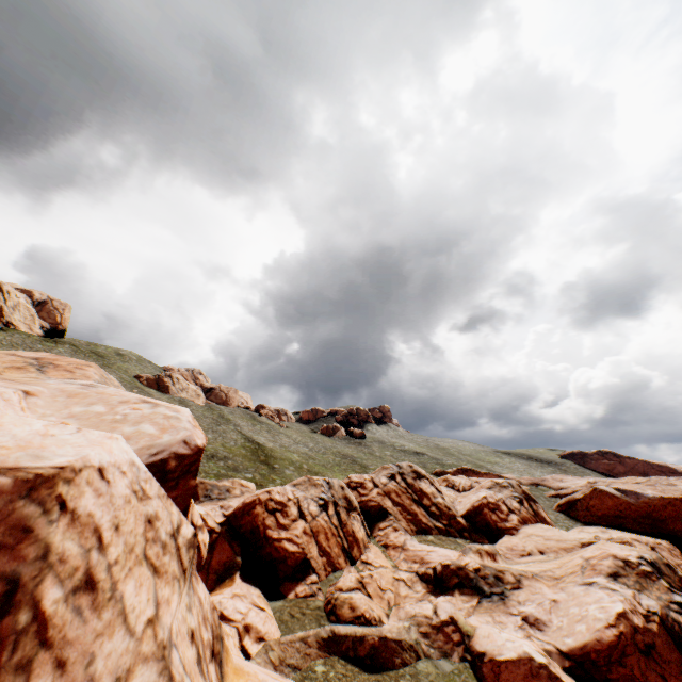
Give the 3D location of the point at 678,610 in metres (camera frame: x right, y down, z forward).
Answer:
(22.11, 17.64, 22.36)

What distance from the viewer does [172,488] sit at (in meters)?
13.1

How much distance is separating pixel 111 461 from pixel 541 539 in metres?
46.7

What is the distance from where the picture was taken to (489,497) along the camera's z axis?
151 ft

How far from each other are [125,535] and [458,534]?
43.8 m

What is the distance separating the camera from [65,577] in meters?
5.92

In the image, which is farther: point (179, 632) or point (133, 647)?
point (179, 632)

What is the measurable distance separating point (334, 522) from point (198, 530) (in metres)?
20.6

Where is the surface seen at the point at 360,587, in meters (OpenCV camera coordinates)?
(1.55, 19.41, 26.83)

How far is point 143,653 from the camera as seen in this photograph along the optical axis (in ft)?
22.0

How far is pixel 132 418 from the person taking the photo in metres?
14.0

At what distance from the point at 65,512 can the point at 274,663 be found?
20.4m

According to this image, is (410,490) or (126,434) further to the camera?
(410,490)

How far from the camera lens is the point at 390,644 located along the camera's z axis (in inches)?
853

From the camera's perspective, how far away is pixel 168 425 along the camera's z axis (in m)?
14.1

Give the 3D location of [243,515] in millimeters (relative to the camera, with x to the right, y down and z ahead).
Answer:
(-8493, 15176, 29703)

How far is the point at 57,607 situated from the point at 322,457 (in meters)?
67.5

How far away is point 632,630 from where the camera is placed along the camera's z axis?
66.2 ft

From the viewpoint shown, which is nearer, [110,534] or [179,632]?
[110,534]

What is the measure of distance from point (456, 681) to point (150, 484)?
75.9 ft

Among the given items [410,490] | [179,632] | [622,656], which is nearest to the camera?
[179,632]

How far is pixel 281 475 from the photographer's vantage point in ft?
175

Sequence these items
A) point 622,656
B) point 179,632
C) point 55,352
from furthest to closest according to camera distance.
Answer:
1. point 55,352
2. point 622,656
3. point 179,632
